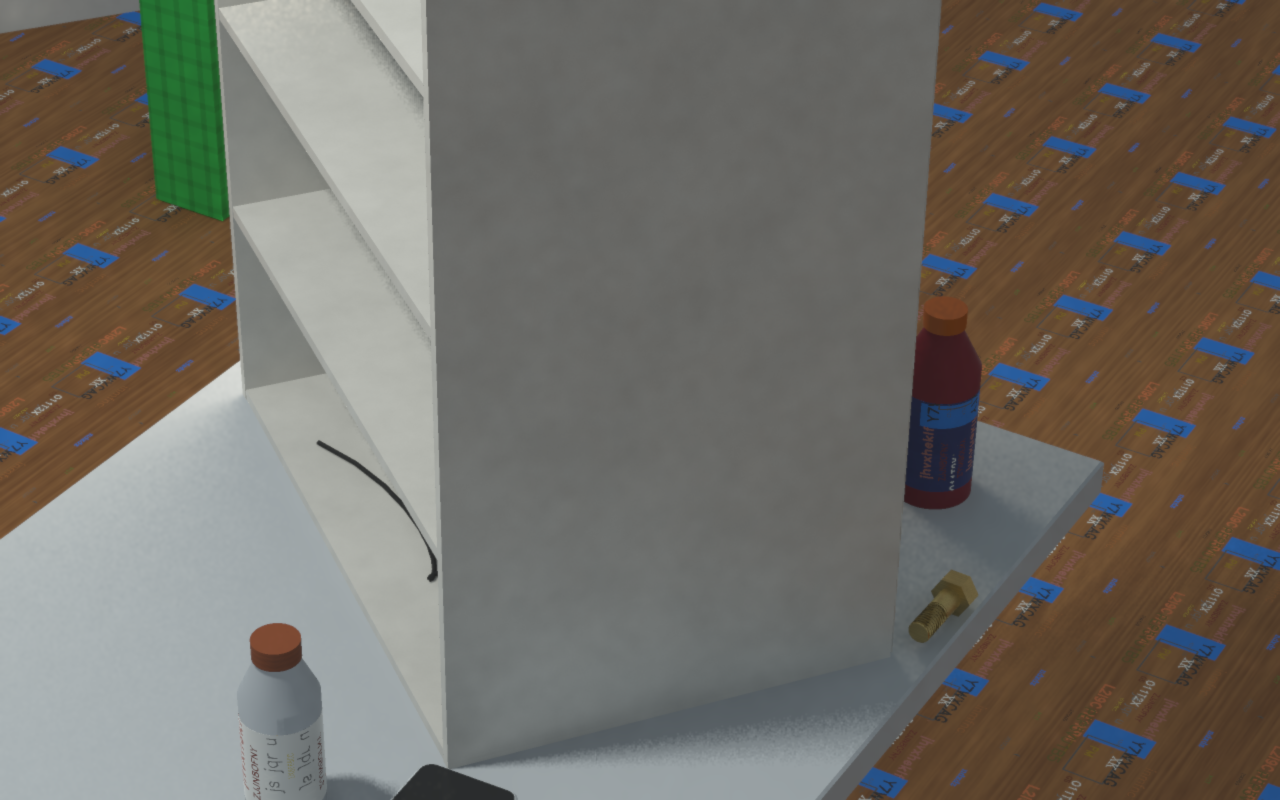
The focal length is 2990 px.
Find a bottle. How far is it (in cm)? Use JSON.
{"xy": [281, 720], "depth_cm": 174.9}
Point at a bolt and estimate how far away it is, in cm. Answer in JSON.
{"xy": [943, 605], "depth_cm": 196.5}
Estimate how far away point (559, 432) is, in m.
1.746
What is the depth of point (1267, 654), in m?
2.956
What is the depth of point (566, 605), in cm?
181.8
